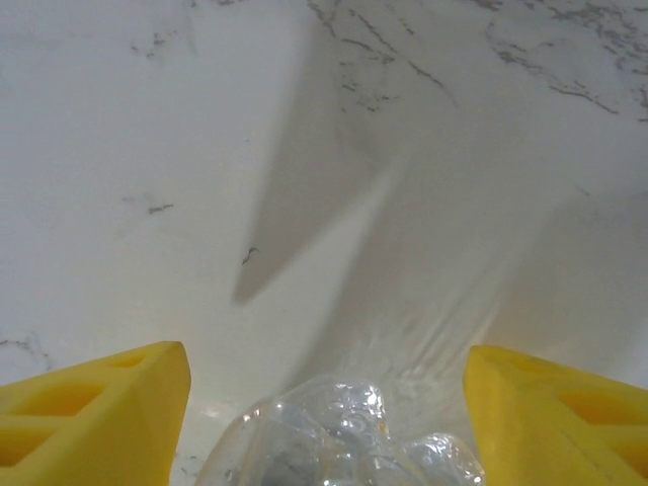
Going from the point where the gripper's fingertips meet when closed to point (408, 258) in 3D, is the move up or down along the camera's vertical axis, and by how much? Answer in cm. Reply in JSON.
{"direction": "up", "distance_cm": 2.6}

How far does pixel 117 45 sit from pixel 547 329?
11.9 cm

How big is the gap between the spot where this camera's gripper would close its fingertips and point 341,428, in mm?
18

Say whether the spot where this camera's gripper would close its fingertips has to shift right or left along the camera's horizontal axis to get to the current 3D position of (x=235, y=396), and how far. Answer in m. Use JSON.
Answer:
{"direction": "left", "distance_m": 0.023}

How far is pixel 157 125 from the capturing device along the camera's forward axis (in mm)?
92

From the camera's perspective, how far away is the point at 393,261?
0.303 feet

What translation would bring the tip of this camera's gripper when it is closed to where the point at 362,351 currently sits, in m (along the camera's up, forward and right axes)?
(0.003, 0.001, 0.009)

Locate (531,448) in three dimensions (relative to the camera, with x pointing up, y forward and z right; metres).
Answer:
(-0.035, 0.067, 0.036)

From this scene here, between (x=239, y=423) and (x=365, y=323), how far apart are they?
43mm

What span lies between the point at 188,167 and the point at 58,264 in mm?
43

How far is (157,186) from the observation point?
0.311ft

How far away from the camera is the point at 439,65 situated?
0.278ft

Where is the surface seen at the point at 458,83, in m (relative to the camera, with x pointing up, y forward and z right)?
(0.034, 0.085, 0.029)

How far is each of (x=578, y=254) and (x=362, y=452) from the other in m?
0.069

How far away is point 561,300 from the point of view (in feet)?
0.296

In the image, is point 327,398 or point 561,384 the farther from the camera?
point 327,398

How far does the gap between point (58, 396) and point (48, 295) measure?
4.2 centimetres

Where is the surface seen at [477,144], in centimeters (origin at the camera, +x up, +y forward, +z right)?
(2.1, 8.7, 3.4)

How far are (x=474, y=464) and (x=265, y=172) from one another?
8.8 centimetres

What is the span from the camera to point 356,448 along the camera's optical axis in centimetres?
9.8

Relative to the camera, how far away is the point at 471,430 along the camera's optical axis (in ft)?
0.319

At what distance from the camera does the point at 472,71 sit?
84 millimetres

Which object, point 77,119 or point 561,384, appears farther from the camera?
point 77,119

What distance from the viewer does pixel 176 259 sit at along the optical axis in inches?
3.82

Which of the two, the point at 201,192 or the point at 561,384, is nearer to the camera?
the point at 561,384
